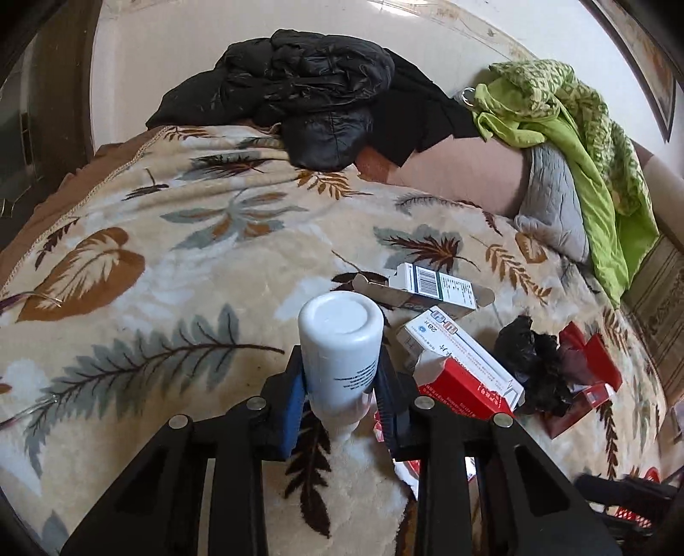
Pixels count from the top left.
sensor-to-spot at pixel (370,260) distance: 29.0 cm
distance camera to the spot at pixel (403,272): 23.2 cm
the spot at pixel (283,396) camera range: 8.4 cm
